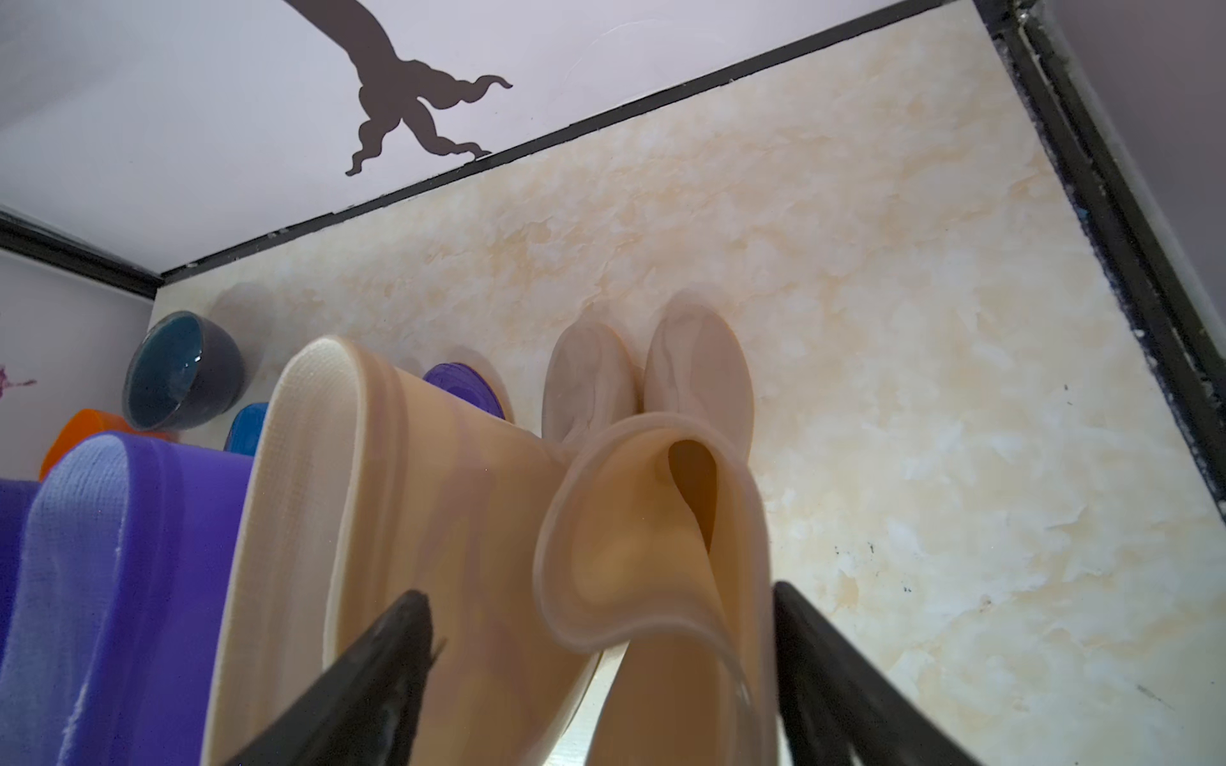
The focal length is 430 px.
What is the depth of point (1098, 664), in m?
0.255
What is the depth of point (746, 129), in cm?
42.0
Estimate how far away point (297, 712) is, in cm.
6.4
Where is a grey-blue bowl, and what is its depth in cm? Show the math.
Location: (202, 376)
Opposite edges: (183, 311), (183, 429)
Size in pixels = 429 - 311 = 118 px
Actual size ≈ 14.0 cm
Depth = focal length · actual size / size in pixels = 430 · 14.0 / 118 = 51.0 cm
